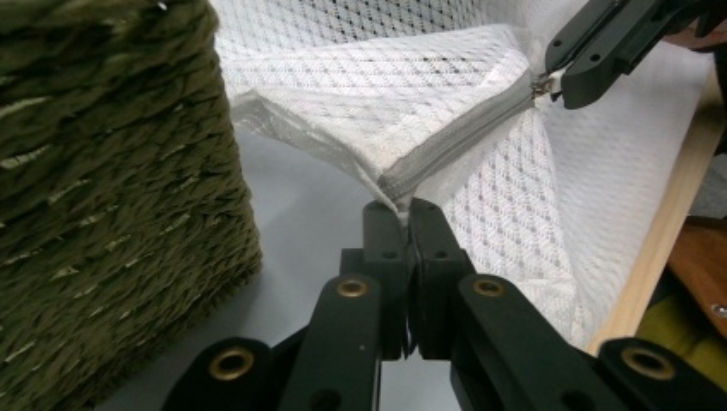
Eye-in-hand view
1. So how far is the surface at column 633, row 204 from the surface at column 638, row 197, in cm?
It comes to 0.8 centimeters.
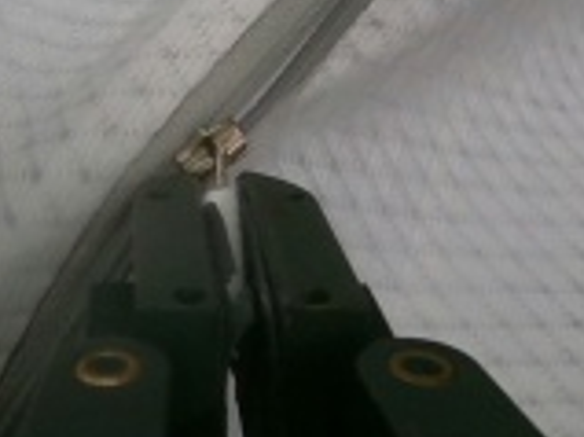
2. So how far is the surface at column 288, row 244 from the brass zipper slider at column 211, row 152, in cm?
It comes to 3.5 centimeters.
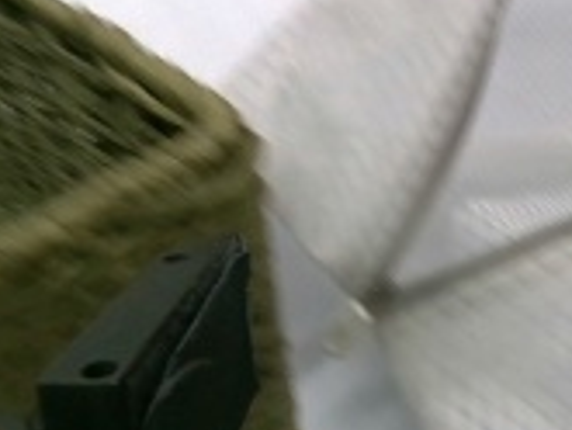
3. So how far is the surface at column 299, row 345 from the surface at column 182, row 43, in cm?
It comes to 21.6 centimeters.
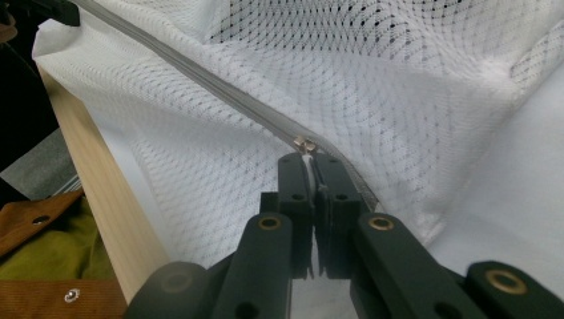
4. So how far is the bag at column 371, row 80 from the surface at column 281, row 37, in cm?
It comes to 6.5 centimeters.
